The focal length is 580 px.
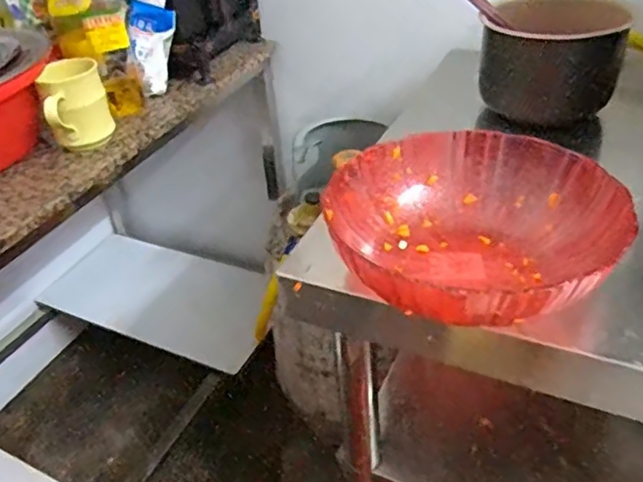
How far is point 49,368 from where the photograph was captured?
58.76 inches

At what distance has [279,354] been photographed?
115.2cm

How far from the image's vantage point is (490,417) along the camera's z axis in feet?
2.586

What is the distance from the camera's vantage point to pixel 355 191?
555 mm

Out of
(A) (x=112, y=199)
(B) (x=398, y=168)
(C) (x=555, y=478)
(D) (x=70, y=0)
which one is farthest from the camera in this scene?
(A) (x=112, y=199)

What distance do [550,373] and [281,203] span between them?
21.32 inches

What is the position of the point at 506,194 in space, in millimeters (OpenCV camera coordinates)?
(178, -45, 576)

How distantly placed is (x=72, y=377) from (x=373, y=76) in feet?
3.262

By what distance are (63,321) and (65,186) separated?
0.893 meters

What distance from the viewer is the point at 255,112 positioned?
1478 mm

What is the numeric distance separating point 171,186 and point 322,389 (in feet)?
2.535

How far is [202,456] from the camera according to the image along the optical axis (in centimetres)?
122.9

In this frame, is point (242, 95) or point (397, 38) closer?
point (397, 38)

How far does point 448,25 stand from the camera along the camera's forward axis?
1.150 m

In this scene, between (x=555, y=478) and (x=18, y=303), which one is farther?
(x=18, y=303)

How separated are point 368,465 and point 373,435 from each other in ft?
0.132

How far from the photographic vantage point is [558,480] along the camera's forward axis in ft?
2.485

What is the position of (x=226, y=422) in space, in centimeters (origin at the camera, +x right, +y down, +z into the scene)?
(-20.6, 39.1, 124.1)

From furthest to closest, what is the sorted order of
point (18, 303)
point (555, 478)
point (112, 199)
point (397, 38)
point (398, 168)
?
point (112, 199)
point (18, 303)
point (397, 38)
point (555, 478)
point (398, 168)

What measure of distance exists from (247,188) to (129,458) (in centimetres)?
76.1

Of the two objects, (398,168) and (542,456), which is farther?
(542,456)

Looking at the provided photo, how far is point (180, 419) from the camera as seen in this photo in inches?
48.01

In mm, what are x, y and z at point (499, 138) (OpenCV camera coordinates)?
(169, -98, 567)
